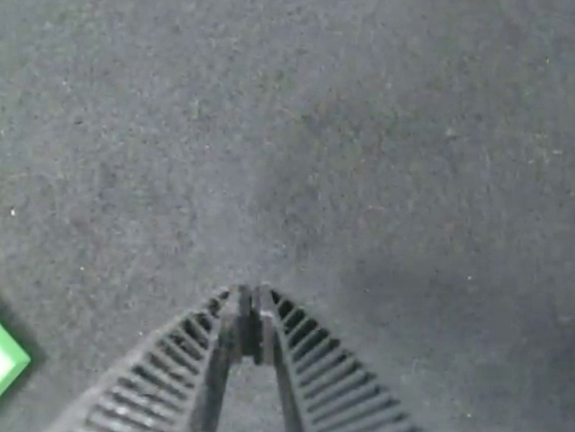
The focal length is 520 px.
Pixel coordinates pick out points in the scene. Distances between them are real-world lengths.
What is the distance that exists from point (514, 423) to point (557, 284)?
0.125ft

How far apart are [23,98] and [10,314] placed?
0.07 m

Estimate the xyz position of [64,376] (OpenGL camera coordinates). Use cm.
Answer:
(-7.0, -5.0, -16.3)

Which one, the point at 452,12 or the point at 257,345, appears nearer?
the point at 257,345

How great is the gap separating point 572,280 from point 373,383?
0.07 meters

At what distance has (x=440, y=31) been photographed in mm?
146

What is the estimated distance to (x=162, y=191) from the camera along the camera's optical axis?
16.0cm

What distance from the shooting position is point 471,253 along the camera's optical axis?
0.463 ft

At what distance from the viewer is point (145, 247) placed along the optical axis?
160 millimetres

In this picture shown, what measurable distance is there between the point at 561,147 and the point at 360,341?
7.4cm

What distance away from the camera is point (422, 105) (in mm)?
146

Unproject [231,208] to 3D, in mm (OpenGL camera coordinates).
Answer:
(-17, 2, -155)

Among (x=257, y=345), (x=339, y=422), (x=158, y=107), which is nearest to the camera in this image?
(x=339, y=422)

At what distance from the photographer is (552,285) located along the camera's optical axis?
0.14 metres

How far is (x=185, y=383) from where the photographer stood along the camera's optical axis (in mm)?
93

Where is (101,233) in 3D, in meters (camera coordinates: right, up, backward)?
(-0.058, -0.006, -0.163)

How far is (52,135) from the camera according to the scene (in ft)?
0.55

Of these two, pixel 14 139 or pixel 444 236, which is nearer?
pixel 444 236

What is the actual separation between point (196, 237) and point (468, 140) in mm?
82

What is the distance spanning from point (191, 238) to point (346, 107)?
0.06 metres

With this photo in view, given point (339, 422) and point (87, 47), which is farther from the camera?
point (87, 47)

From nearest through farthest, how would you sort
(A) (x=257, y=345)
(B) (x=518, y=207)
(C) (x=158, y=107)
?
1. (A) (x=257, y=345)
2. (B) (x=518, y=207)
3. (C) (x=158, y=107)

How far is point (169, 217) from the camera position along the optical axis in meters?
0.16
